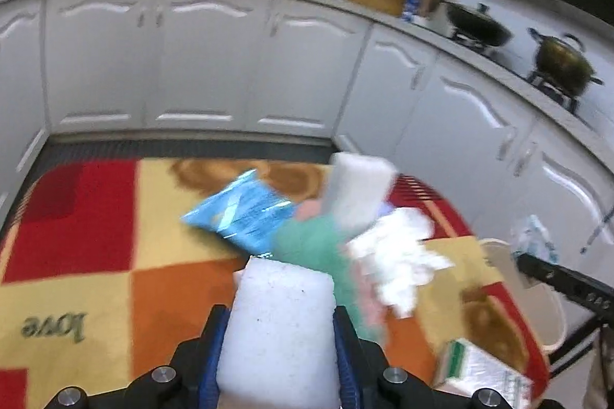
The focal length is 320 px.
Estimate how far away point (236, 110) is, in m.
1.350
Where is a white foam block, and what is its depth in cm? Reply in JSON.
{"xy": [359, 183], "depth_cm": 28.1}
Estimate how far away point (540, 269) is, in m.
0.207
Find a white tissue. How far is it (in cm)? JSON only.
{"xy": [397, 263], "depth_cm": 26.1}
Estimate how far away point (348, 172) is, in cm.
27.3
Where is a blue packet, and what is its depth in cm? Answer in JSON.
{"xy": [246, 214], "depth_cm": 27.3}
